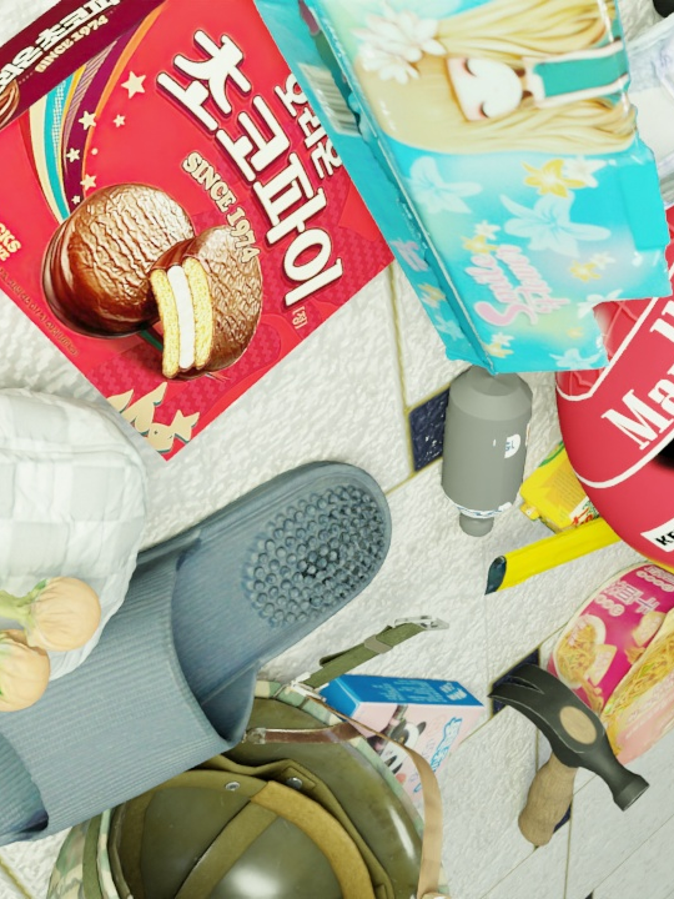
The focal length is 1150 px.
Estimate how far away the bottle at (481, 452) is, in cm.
63.7
